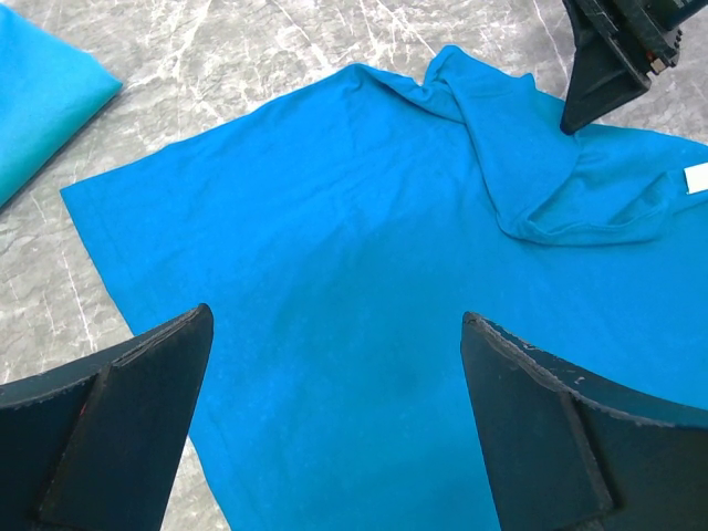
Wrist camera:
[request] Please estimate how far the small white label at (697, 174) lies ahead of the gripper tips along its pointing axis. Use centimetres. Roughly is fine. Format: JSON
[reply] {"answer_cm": 25}
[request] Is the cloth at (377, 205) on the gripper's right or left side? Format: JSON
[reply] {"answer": "right"}
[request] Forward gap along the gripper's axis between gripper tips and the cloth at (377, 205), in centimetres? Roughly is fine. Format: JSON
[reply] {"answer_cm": 21}
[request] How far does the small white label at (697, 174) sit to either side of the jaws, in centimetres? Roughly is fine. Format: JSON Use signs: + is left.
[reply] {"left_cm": -33}
